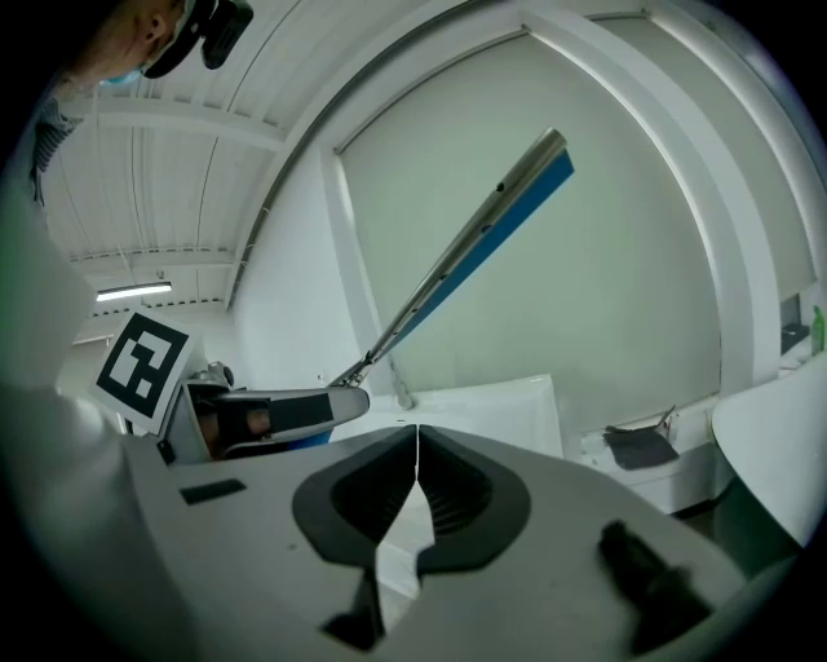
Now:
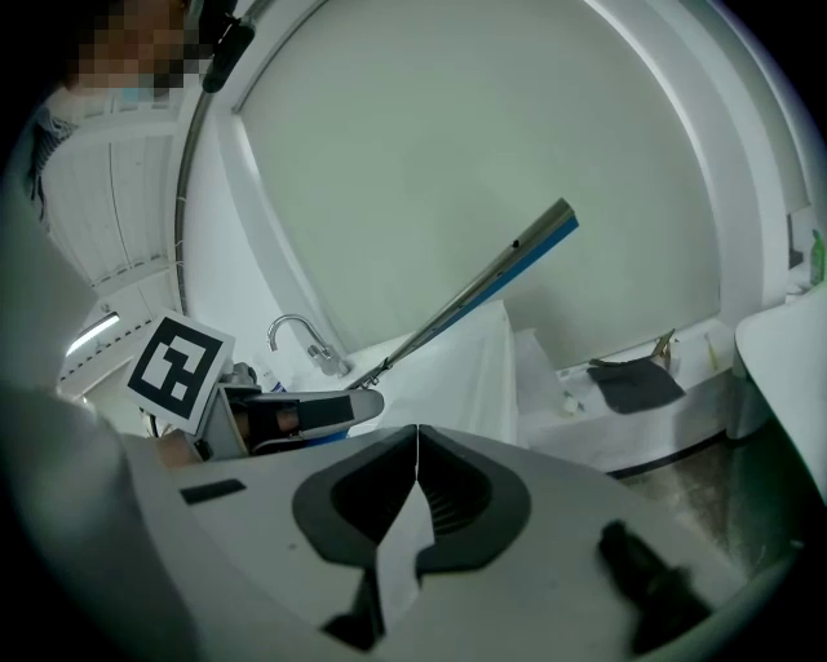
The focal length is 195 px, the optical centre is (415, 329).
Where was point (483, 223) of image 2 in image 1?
[540, 311]
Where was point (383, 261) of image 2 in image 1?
[455, 322]
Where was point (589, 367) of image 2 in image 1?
[605, 433]
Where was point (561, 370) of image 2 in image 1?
[582, 434]
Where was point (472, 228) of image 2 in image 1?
[531, 313]
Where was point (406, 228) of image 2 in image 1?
[480, 302]
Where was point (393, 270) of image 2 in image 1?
[462, 331]
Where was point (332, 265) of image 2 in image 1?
hidden
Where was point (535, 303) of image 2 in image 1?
[568, 376]
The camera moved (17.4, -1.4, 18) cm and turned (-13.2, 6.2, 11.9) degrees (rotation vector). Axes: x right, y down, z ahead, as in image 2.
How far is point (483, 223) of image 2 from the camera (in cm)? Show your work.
Match in image 1: (540, 311)
Lens distortion: too large to triangulate
Depth by eye ≈ 50.4 cm
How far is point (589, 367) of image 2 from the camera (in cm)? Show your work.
Match in image 1: (605, 433)
Lens distortion: too large to triangulate
Depth by eye ≈ 50.6 cm
